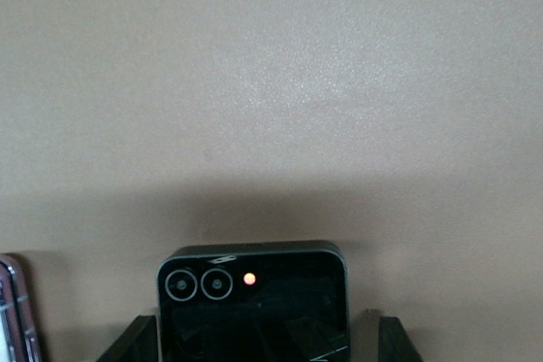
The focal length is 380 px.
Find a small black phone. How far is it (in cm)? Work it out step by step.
Pixel: (255, 324)
Edges: (159, 327), (348, 327)
Span in the image = 348 − 159 = 189 px
Real span ≈ 6.9 cm
Depth = focal length × real span / span in the image = 380 × 6.9 / 189 = 13.9 cm
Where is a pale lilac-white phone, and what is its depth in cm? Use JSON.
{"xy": [4, 324], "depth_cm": 13.7}
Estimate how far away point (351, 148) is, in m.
0.15
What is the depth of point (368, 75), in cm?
14.4
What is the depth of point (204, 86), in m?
0.14
